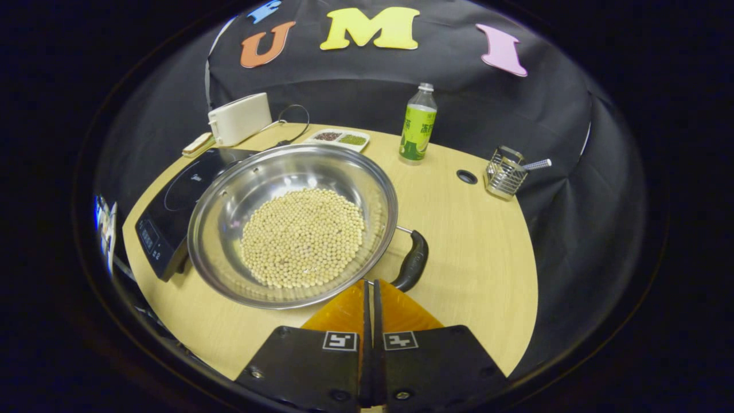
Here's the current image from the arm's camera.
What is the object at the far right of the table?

A metal wire holder with a utensil

Determine whether the white toaster at (241, 117) or the spot at pixel (405, 226) is closer to the camera.

spot at pixel (405, 226)

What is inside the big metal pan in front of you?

Many small, round, pale beige beans

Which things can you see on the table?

Pan of beans, cooktop, toaster, divided tray, bottle, wire holder

how far away is the steel pot at (230, 201) from the camera in this shot
Measure in centimeters. Just the number.

24.0

Depth reading at the green bottle at (417, 124)? Measure in centimeters. Just the number.

32.5

Using depth, how far is the steel pot at (230, 201) from the green bottle at (417, 124)? Measure in centimeters. Just the number.

38.2

